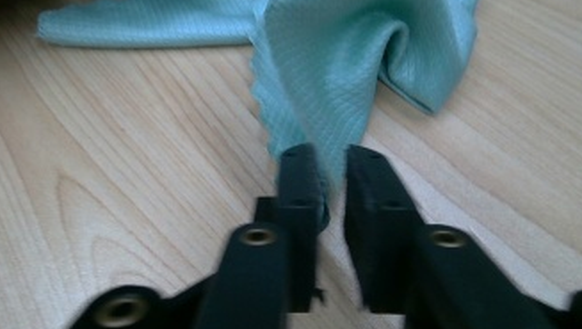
1. Camera distance of pixel (x=353, y=8)?
[A] 4.9 inches
[B] 3.5 inches
[A]
2. How far off is pixel (x=177, y=4) from whoever took this picture?
[A] 7.3 inches
[B] 2.8 inches
[C] 4.5 inches
[A]
3. Which is farther out, pixel (x=408, y=205) or pixel (x=166, y=210)?
[A] pixel (x=408, y=205)
[B] pixel (x=166, y=210)
[B]
4. Seen from the camera, which is farther off, pixel (x=246, y=25) or pixel (x=517, y=296)?
[A] pixel (x=246, y=25)
[B] pixel (x=517, y=296)
[A]
5. How far from pixel (x=312, y=208) is pixel (x=408, y=205)?
[A] 1.4 inches
[B] 0.8 inches
[C] 4.5 inches
[D] 2.5 inches
[B]
6. Estimate, in the real 3D scene, the distance from pixel (x=517, y=296) to pixel (x=353, y=8).
[A] 0.4 inches
[B] 0.9 inches
[C] 3.9 inches
[D] 1.8 inches
[C]
